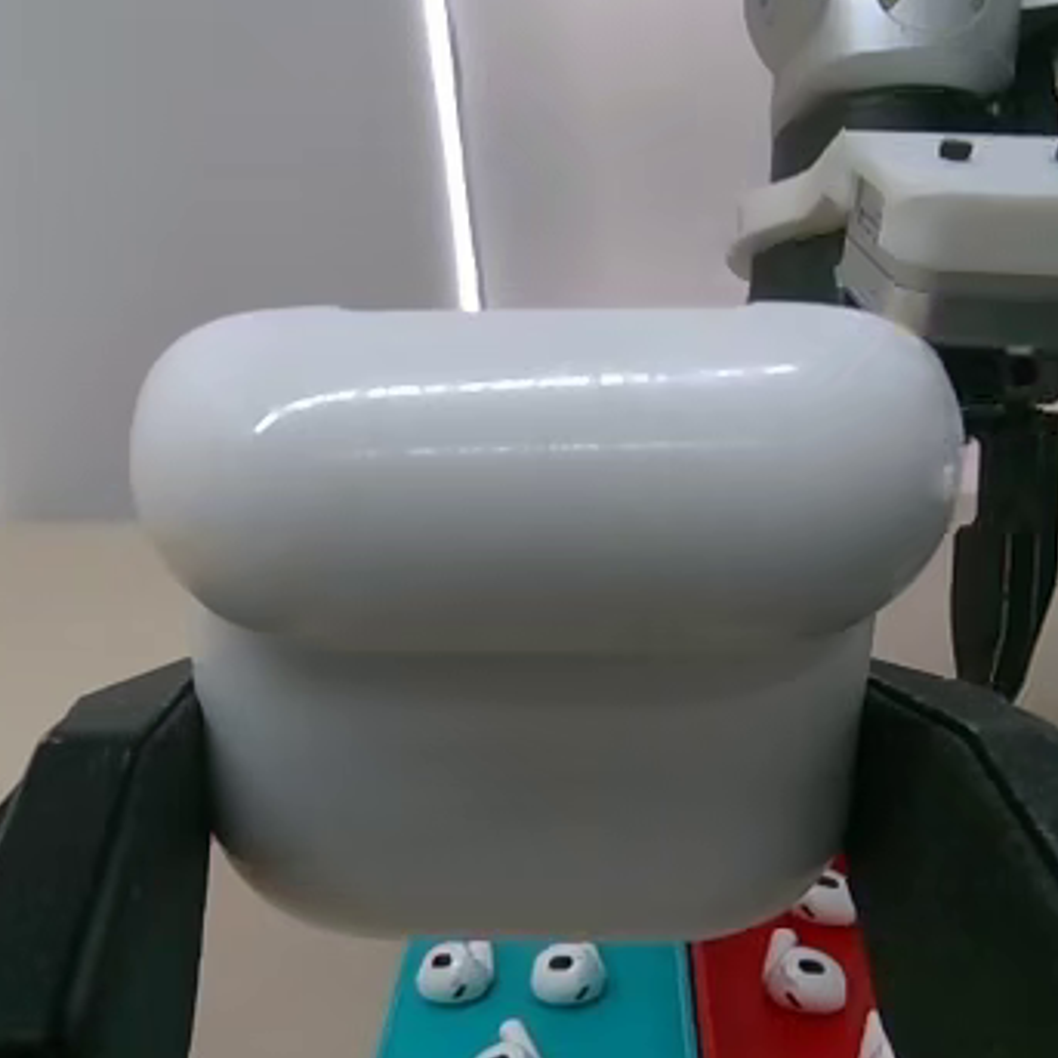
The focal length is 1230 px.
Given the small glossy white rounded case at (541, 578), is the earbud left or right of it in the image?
right
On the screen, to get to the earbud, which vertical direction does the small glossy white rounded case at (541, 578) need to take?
down
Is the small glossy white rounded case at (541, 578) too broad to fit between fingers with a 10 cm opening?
nope
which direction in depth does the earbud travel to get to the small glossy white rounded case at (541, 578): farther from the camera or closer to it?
closer
